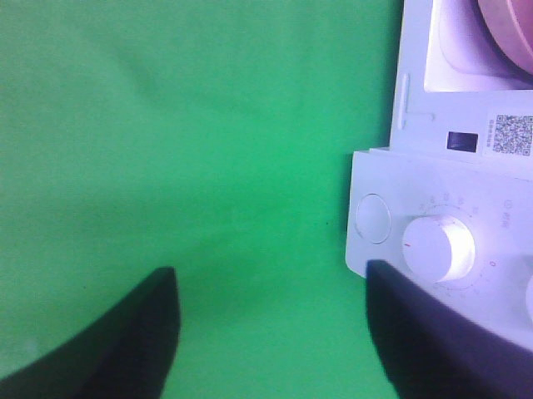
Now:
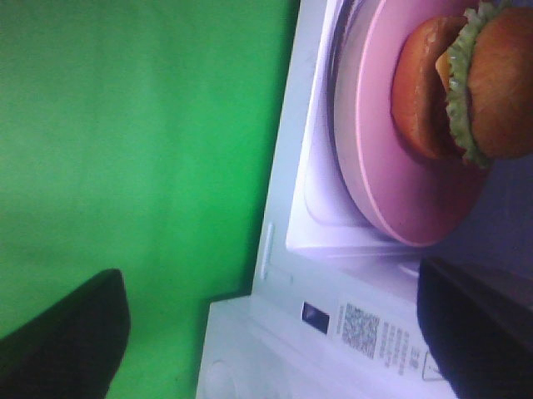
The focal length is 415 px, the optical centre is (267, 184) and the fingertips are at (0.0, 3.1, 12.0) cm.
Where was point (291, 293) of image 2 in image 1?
[434, 128]
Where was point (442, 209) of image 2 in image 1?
out of view
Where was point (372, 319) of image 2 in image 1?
[527, 120]
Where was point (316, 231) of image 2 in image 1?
[453, 77]
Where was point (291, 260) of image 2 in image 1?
[432, 98]
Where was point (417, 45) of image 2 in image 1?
out of view
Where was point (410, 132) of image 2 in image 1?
out of view
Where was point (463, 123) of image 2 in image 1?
out of view
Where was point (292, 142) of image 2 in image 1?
out of view
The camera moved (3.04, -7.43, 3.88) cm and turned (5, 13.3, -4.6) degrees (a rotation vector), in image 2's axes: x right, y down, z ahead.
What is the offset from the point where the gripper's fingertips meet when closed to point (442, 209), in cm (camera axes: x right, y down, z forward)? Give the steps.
Same point in image 1: out of view, so can't triangulate
Depth by eye: about 32.9 cm
Right of the camera = (x - centre x) * depth / focal length = (442 - 267) * 32.9 / 415 = 13.9 cm
Down from the camera = (y - centre y) * depth / focal length = (209 - 184) * 32.9 / 415 = 2.0 cm
Offset = (right, down, depth) - fingertips = (13.9, 2.0, 32.9) - (0.0, 3.1, 12.0) = (13.9, -1.1, 20.9) cm
Would closing now pinch that exact spot? no
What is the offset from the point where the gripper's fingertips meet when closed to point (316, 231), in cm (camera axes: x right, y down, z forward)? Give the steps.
Same point in image 1: (453, 77)
Lens distortion: small
With the camera's turn undone = (453, 77) rotated by (-5, -13.3, 4.6) degrees = (350, 131)
Parallax in y = 131 - 231 = -100 px
Pixels from centre = 131 - 184 = -53 px
Depth = (focal length * move down - pixels from centre * move ahead) / parallax = (415 * (-7.43) - (-53) * 3.88) / (-100) = (-3083.45 - (-205.64)) / (-100) = -2877.81 / (-100) = 28.8 cm
Right of the camera = (x - centre x) * depth / focal length = (316 - 267) * 28.8 / 415 = 3.4 cm
Down from the camera = (y - centre y) * depth / focal length = (231 - 184) * 28.8 / 415 = 3.3 cm
Offset = (right, down, depth) - fingertips = (3.4, 3.3, 28.8) - (0.0, 3.1, 12.0) = (3.4, 0.2, 16.8) cm
Would closing now pinch that exact spot? no
